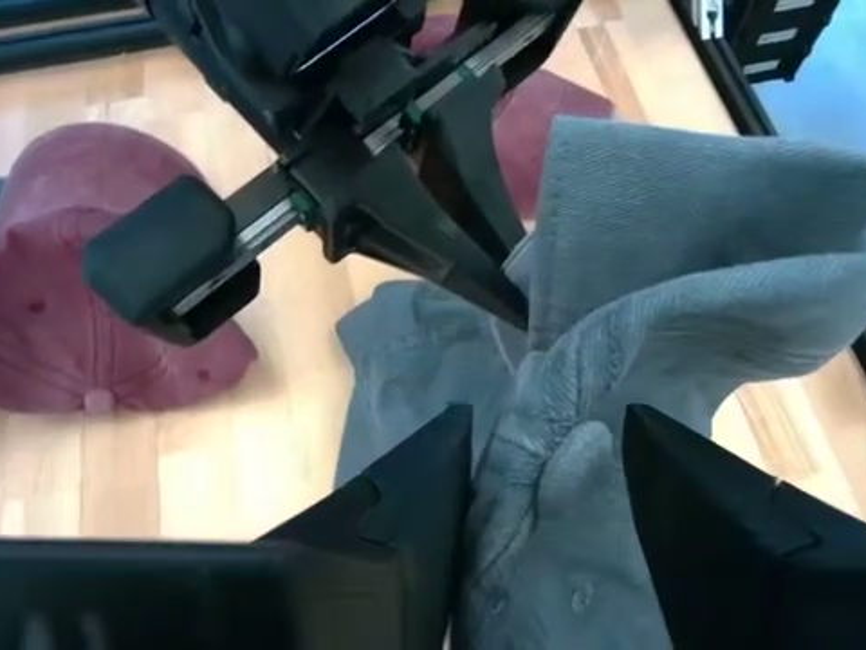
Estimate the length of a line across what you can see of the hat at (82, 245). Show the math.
True size ≈ 17.5 cm
Opposite edges: (82, 125), (82, 408)
Size in the image = 408 − 125 = 283 px
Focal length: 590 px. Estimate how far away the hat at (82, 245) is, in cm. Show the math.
Depth = focal length × true size ÷ size in the image = 590 × 17.5 ÷ 283 = 36.5 cm
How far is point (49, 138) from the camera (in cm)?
35.7
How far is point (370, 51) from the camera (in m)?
0.178
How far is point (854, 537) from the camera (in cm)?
6.0
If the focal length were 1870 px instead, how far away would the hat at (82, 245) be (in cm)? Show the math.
Depth = focal length × true size ÷ size in the image = 1870 × 17.5 ÷ 283 = 115.6 cm
